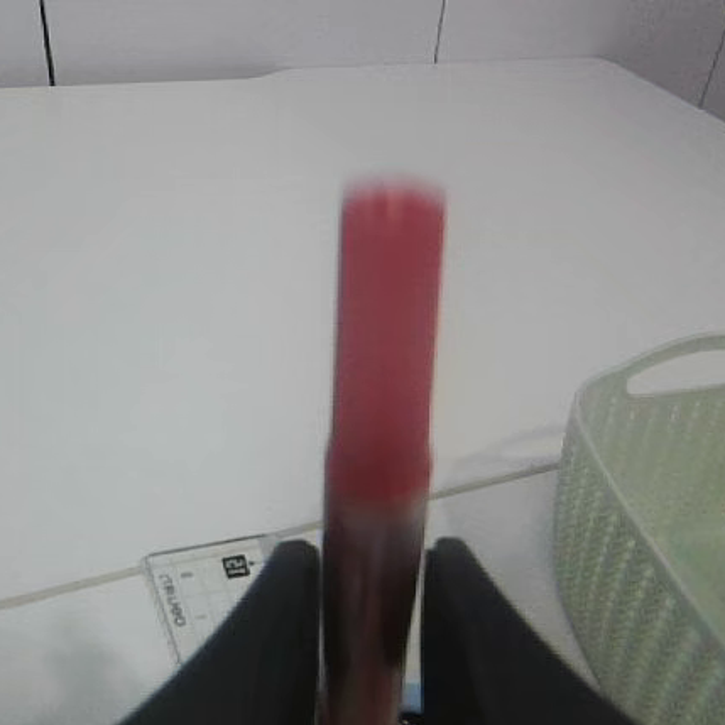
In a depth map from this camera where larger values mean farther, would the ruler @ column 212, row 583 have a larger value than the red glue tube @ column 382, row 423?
yes
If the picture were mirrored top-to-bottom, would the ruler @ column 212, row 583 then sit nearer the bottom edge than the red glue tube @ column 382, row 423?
no
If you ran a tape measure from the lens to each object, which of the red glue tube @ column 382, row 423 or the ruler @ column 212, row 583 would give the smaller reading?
the red glue tube
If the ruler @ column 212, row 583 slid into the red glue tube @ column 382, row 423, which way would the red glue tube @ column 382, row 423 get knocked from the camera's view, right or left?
right
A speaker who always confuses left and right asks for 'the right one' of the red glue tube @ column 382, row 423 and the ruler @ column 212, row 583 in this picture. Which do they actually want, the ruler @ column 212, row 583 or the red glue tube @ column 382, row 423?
the ruler
